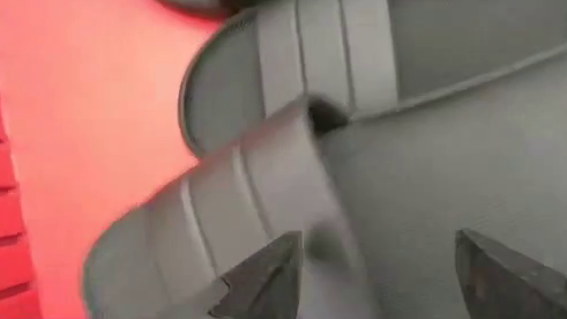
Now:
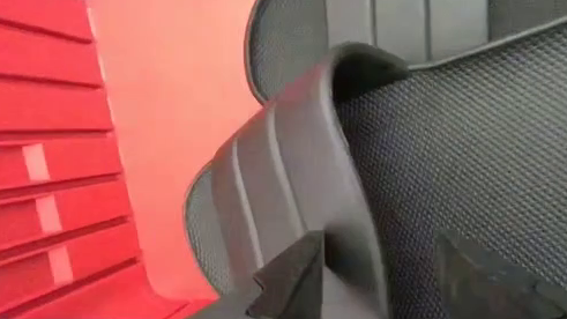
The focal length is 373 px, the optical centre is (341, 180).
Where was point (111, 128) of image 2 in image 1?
[14, 186]
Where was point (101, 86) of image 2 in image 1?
[3, 141]
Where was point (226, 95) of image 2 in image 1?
[155, 148]
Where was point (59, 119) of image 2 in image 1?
out of view
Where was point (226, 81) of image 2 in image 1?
[155, 135]
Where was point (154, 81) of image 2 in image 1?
[71, 136]
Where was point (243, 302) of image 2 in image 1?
on the gripper
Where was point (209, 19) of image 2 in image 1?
[136, 75]
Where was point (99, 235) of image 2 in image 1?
out of view
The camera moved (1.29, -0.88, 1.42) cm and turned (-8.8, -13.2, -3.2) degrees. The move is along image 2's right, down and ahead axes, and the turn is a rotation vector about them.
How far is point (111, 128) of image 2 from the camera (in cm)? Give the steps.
In image 1: (14, 186)
Lens distortion: small
Corrected for the turn = (14, 186) rotated by (8.8, 13.2, 3.2) degrees = (141, 118)
Disparity in x = 141 - 111 = 30 px
Pixels from centre = 141 - 341 = -200 px
Depth = (focal length * move right - pixels from centre * move ahead) / disparity = (373 * 1.29 - (-200) * 1.42) / 30 = (481.17 - (-284)) / 30 = 765.17 / 30 = 25.5 cm
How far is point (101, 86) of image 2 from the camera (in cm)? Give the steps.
In image 1: (3, 141)
Lens distortion: small
Corrected for the turn = (3, 141) rotated by (8.8, 13.2, 3.2) degrees = (131, 78)
Disparity in x = 131 - 101 = 30 px
Pixels from centre = 131 - 341 = -210 px
Depth = (focal length * move right - pixels from centre * move ahead) / disparity = (373 * 1.29 - (-210) * 1.42) / 30 = (481.17 - (-298.2)) / 30 = 779.37 / 30 = 26.0 cm
